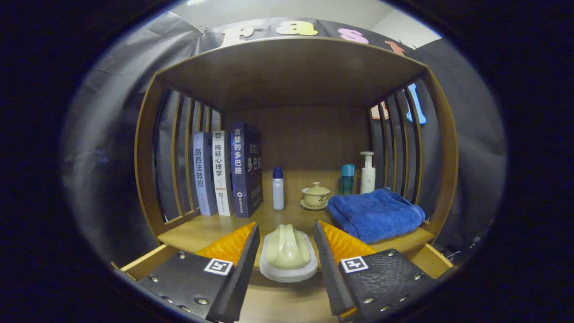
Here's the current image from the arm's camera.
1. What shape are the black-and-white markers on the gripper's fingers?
The markers on the gripper's fingers are square.
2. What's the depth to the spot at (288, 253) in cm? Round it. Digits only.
15
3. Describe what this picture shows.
A two-fingered gripper with orange inner parts is in front of a wooden shelf holding upright books, bottles, a small lidded cup and a folded cloth, with a pale green and white object between its fingers.
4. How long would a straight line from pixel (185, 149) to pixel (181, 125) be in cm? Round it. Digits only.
34
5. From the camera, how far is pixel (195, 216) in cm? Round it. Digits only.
32
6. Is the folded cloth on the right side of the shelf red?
No, the folded cloth on the right is blue.
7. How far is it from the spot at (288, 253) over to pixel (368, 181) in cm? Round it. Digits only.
36
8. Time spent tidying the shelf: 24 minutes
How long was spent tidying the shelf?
24 minutes
